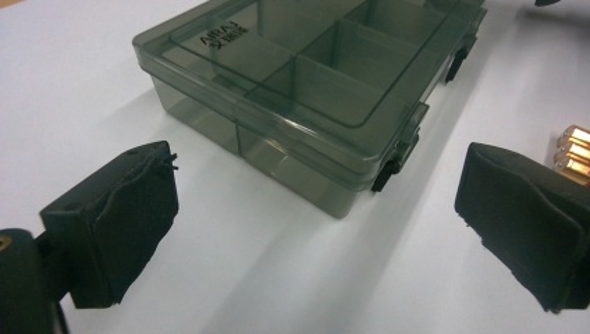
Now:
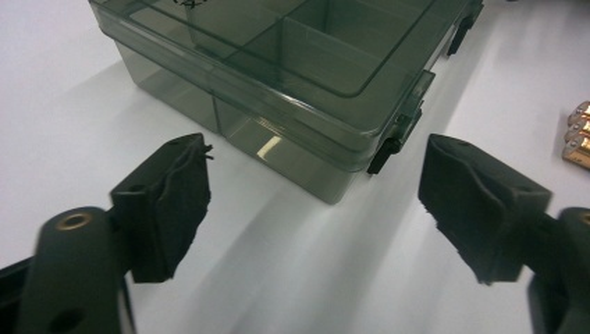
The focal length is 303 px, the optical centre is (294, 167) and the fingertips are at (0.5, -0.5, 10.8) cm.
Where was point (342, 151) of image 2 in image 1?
[347, 173]
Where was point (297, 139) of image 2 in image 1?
[308, 162]
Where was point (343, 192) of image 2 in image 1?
[349, 208]
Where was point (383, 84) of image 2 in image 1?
[383, 115]
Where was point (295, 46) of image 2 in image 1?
[307, 81]
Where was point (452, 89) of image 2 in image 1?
[450, 113]
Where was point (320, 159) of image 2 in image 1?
[329, 179]
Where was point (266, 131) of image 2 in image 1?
[280, 154]
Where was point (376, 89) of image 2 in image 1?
[377, 120]
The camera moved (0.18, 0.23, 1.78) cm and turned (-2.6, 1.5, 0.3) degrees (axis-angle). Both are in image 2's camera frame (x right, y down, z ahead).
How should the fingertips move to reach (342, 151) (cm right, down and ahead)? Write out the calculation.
Same point in image 1: (347, 173)
Lens distortion: small
Corrected for the turn = (347, 173) rotated by (2.6, -1.5, -0.3) degrees = (339, 159)
Parallax in y = 159 - 151 = 8 px, too small to triangulate
Depth ≈ 9.8 cm
Right of the camera = (x - centre x) * depth / focal length = (342 - 294) * 9.8 / 303 = 1.6 cm
Down from the camera = (y - centre y) * depth / focal length = (151 - 167) * 9.8 / 303 = -0.5 cm
Offset = (right, down, depth) - fingertips = (1.6, -0.5, 9.8) - (0.5, -0.5, 10.8) = (1.1, 0.0, -1.0) cm
Between the fingers? yes
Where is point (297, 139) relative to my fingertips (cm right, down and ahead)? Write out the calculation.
Same point in image 1: (308, 162)
Lens distortion: small
Corrected for the turn = (308, 162) rotated by (2.6, -1.5, -0.3) degrees = (300, 148)
Parallax in y = 148 - 139 = 9 px, too small to triangulate
Depth ≈ 10.5 cm
Right of the camera = (x - centre x) * depth / focal length = (297 - 294) * 10.5 / 303 = 0.1 cm
Down from the camera = (y - centre y) * depth / focal length = (139 - 167) * 10.5 / 303 = -1.0 cm
Offset = (right, down, depth) - fingertips = (0.1, -1.0, 10.5) - (0.5, -0.5, 10.8) = (-0.4, -0.5, -0.3) cm
Between the fingers? yes
